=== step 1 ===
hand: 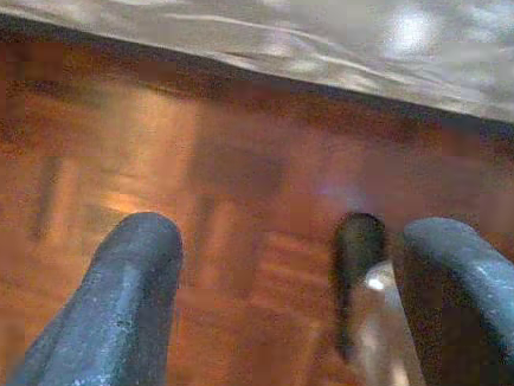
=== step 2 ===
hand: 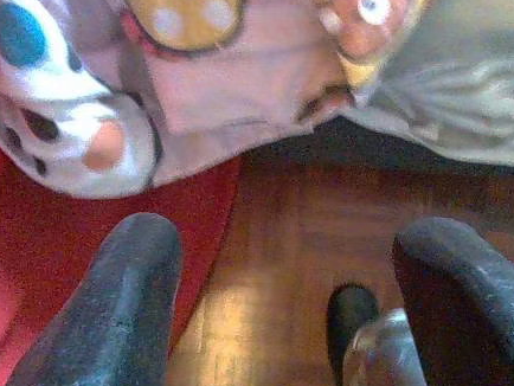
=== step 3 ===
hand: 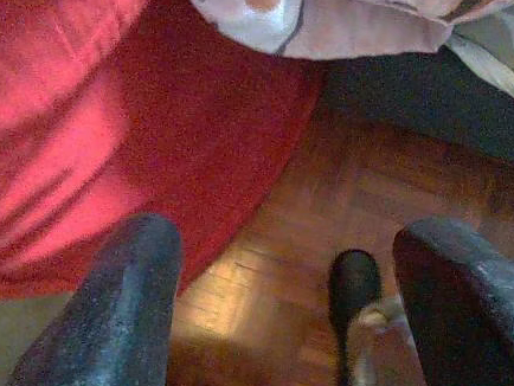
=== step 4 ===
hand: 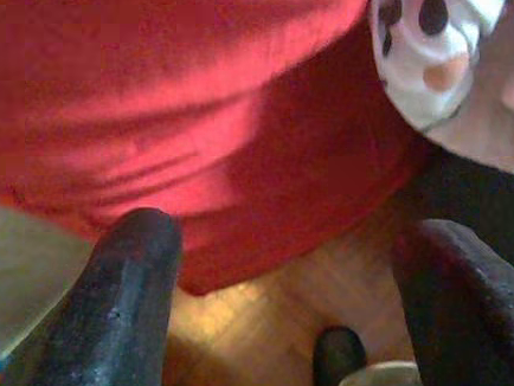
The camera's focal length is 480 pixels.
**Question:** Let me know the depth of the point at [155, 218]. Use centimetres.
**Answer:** From the lens, the point at [155, 218] is about 9 cm away.

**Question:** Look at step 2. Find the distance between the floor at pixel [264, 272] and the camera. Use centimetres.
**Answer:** The floor at pixel [264, 272] is at a depth of 65 cm.

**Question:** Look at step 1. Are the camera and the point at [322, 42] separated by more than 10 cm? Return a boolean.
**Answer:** true

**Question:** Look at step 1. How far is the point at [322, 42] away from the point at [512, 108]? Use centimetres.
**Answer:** The distance from the point at [322, 42] to the point at [512, 108] is 15 cm.

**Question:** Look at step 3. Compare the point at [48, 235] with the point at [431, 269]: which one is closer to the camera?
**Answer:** Of the point at [48, 235] and the point at [431, 269], the one in front from the camera's view is the point at [431, 269].

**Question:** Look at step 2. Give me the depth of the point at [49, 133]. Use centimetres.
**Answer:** The camera depth at the point at [49, 133] is 25 cm.

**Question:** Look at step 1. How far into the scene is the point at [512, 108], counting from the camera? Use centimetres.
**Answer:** The estimated depth of the point at [512, 108] from the camera is 35 cm.

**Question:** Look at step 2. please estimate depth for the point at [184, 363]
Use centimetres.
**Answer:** The point at [184, 363] lies at roughly 65 cm from the camera.

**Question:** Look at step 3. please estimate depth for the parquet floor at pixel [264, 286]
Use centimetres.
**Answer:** The camera sees the parquet floor at pixel [264, 286] at a depth of 66 cm.

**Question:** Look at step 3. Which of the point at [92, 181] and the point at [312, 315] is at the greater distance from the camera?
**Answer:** Between the point at [312, 315] and the point at [92, 181], the one that lies farther from the camera is the point at [312, 315].

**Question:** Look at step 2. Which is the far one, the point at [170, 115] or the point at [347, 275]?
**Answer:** Seen from the camera, of the point at [170, 115] and the point at [347, 275] the further one is the point at [347, 275].

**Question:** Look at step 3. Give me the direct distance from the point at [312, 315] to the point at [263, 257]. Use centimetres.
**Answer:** A straight line from the point at [312, 315] to the point at [263, 257] would be 10 cm long.

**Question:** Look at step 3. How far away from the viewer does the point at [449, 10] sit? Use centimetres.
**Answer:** The depth of the point at [449, 10] is 30 cm.

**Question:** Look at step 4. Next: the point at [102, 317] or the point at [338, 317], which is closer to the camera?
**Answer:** Of the point at [338, 317] and the point at [102, 317], the one nearer the lens is the point at [102, 317].

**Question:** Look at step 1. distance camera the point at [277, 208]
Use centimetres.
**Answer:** The point at [277, 208] is at a depth of 68 cm.

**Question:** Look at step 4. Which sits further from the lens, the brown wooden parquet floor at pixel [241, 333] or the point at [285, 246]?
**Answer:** Checking the point at [285, 246] against the brown wooden parquet floor at pixel [241, 333], the farther from the camera turns out to be the brown wooden parquet floor at pixel [241, 333].

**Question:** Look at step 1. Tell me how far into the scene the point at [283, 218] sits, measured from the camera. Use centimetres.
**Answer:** Relative to the camera, the point at [283, 218] sits at a depth of 68 cm.

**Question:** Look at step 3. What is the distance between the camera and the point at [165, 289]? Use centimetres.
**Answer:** The distance between the lens and the point at [165, 289] is 8 cm.

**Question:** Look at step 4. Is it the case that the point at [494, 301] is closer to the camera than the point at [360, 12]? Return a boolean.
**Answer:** true

